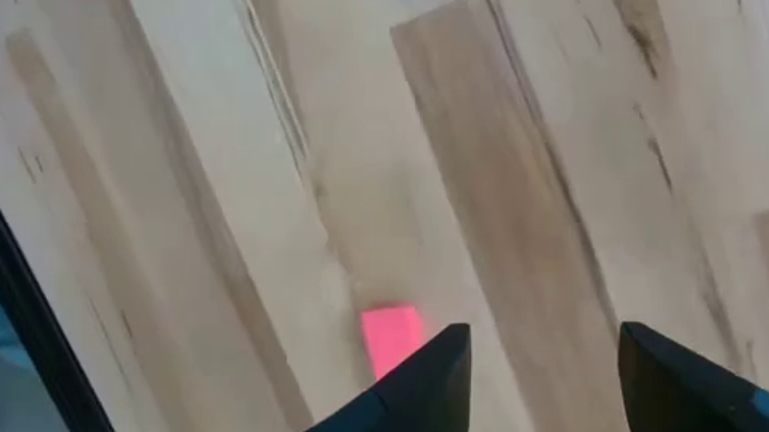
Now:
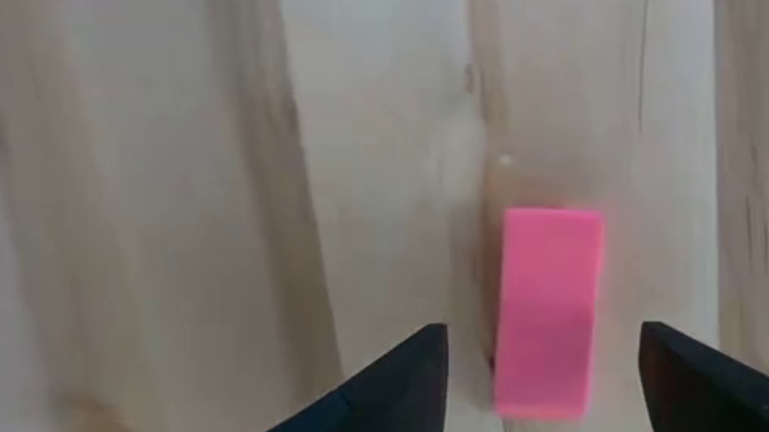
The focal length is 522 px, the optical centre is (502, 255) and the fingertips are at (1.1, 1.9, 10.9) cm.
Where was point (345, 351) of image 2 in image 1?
[311, 405]
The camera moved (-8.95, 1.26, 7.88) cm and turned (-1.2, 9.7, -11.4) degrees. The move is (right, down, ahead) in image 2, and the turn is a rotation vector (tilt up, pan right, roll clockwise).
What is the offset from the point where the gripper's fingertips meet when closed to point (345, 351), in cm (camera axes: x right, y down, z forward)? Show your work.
Match in image 1: (311, 405)
Lens distortion: small
Without the rotation = (311, 405) rotated by (1.2, -9.7, 11.4) degrees = (177, 353)
Disparity in x = 177 − 345 = -168 px
Pixels from centre = 177 − 502 = -325 px
Depth = (focal length × move right − pixels from centre × move ahead) / disparity = (522 × (-8.95) − (-325) × 7.88) / (-168) = (-4671.9 − (-2561)) / (-168) = -2110.9 / (-168) = 12.6 cm
Right of the camera = (x − centre x) × depth / focal length = (345 − 502) × 12.6 / 522 = -3.8 cm
Down from the camera = (y − centre y) × depth / focal length = (351 − 255) × 12.6 / 522 = 2.3 cm
Offset = (right, down, depth) − fingertips = (-3.8, 2.3, 12.6) − (1.1, 1.9, 10.9) = (-4.9, 0.4, 1.7) cm
Would closing now pinch that exact spot? maybe
